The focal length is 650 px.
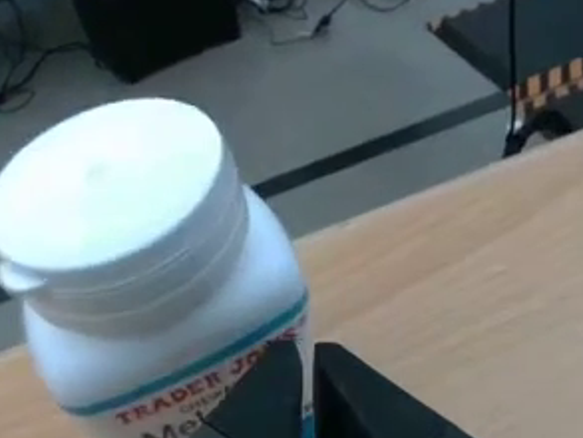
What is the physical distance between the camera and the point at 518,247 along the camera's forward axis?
0.176 m

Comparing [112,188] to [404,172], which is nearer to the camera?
[112,188]

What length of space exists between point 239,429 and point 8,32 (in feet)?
9.661

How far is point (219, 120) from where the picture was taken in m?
1.970

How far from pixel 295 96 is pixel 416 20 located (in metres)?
0.503

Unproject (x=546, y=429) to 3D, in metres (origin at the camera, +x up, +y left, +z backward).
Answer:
(-0.045, -0.054, -0.138)

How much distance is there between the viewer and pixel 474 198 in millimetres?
191

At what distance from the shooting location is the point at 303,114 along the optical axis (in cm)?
191.4

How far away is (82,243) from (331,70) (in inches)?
79.53

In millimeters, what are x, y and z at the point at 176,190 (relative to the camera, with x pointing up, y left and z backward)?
(4, 16, -89)

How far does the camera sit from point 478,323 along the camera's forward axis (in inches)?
6.28

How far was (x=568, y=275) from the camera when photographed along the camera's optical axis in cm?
16.7

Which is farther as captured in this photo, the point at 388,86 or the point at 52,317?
the point at 388,86

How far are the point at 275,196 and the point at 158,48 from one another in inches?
32.71

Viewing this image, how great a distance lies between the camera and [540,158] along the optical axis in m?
0.199

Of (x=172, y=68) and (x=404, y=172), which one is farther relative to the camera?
(x=172, y=68)

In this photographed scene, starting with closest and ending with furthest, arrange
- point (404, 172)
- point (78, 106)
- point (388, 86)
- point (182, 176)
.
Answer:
point (182, 176) < point (404, 172) < point (388, 86) < point (78, 106)

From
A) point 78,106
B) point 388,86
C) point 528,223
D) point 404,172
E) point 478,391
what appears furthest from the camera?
point 78,106

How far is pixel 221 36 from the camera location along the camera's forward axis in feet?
7.426

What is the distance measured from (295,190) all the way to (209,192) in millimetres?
1597

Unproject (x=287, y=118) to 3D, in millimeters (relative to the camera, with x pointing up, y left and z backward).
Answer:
(291, 16, -1913)

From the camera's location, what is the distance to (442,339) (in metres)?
0.158
